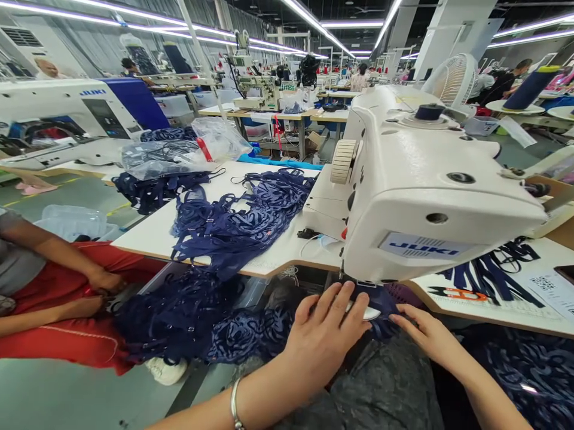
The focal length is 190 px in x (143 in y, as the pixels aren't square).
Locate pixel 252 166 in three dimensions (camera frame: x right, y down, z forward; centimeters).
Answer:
(-13.9, -26.8, 80.6)

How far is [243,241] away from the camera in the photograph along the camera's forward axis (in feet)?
1.466

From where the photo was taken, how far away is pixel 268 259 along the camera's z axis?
46.2 cm

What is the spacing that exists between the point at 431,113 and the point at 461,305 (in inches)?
18.17

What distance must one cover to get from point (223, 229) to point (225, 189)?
30.5 centimetres

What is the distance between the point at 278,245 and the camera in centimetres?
49.2

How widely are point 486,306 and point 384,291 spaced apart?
27.6 cm

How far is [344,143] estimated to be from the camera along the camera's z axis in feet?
0.669

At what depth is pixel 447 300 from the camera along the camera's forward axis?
0.346 m

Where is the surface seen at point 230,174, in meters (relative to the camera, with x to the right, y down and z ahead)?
(-0.219, -0.216, 0.781)

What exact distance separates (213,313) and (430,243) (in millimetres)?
726

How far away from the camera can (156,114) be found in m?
1.113

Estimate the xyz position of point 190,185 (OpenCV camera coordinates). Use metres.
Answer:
(-0.331, -0.137, 0.707)

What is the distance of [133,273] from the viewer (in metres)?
1.015

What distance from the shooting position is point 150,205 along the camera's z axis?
2.466 feet

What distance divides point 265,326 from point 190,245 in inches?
12.55

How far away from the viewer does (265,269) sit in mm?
443

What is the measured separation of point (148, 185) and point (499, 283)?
1.065m
